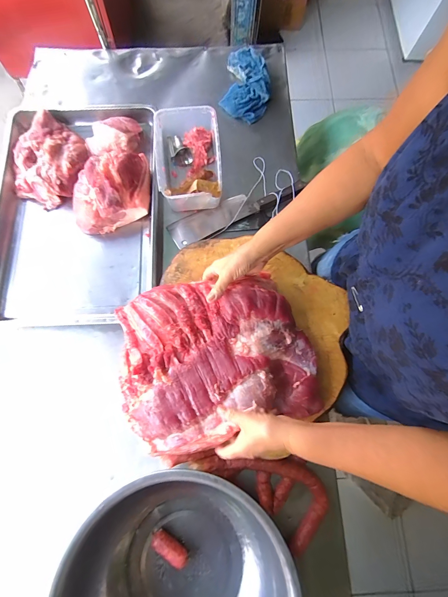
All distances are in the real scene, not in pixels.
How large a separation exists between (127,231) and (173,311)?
321 millimetres

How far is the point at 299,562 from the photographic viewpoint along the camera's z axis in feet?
1.665

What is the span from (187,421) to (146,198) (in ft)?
1.680

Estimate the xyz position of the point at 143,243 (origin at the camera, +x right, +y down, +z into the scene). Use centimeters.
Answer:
(-20.1, -13.6, 69.6)

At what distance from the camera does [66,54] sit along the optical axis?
83.4 cm

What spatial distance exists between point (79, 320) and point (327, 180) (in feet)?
1.833

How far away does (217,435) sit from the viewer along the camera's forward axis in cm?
47.5

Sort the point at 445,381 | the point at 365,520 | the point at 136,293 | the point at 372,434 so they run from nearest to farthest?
the point at 445,381, the point at 372,434, the point at 136,293, the point at 365,520

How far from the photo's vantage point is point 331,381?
1.753ft

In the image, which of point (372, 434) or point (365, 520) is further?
point (365, 520)

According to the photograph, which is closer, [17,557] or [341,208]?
[341,208]

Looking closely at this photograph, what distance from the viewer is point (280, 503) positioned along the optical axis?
53.9 cm

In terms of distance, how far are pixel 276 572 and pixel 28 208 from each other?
3.074 feet

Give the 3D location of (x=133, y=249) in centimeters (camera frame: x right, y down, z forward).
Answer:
(-22.6, -12.3, 69.9)

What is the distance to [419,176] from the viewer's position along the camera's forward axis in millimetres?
230

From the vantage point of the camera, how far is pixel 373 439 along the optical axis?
350 millimetres

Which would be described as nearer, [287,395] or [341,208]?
[341,208]

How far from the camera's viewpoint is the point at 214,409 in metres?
0.478

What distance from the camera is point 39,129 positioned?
70.6 centimetres

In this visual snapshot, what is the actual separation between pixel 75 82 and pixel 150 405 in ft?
3.050

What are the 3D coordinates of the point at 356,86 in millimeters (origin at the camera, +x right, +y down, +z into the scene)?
(835, -1335, 1764)

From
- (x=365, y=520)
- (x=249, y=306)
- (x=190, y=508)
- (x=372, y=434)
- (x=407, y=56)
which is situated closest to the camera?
(x=372, y=434)

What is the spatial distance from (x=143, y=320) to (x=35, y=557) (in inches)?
19.55
